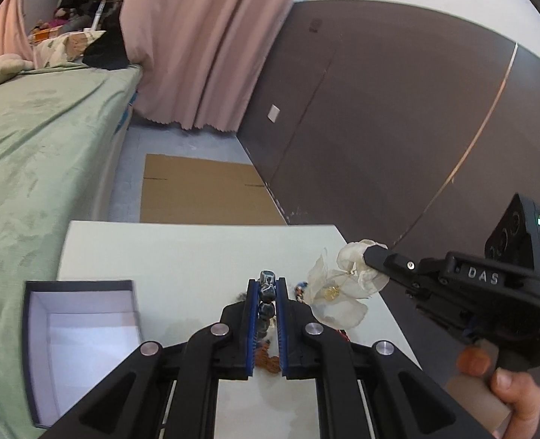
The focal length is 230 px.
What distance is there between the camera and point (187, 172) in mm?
1163

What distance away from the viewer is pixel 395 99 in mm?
637

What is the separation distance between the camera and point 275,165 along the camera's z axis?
4.149ft

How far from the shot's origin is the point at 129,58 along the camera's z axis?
0.862 m

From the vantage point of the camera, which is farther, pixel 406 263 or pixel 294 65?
pixel 294 65

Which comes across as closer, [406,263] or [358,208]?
[406,263]

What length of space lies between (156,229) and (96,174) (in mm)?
311

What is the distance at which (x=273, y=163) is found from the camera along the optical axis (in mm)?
1282

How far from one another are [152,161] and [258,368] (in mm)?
1207

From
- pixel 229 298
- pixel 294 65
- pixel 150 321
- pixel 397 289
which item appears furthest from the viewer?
pixel 294 65

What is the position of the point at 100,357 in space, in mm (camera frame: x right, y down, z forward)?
(-150, 121, 135)

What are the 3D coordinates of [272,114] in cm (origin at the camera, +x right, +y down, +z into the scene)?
(1.8, -63.4, 129.1)

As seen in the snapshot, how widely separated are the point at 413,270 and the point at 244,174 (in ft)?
4.224

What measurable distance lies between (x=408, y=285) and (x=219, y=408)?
0.189m

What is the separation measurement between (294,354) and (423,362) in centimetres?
76.3

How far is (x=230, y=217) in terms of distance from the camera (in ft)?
3.390

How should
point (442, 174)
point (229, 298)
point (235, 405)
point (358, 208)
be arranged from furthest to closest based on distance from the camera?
point (358, 208) > point (442, 174) > point (229, 298) > point (235, 405)

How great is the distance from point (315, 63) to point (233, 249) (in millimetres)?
1103

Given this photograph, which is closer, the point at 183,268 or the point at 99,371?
the point at 99,371

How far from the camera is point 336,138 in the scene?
885 mm

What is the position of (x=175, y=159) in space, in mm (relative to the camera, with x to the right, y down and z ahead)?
(-537, -344, 1211)

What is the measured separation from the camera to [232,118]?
1.561 metres

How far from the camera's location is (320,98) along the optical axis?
95.6cm
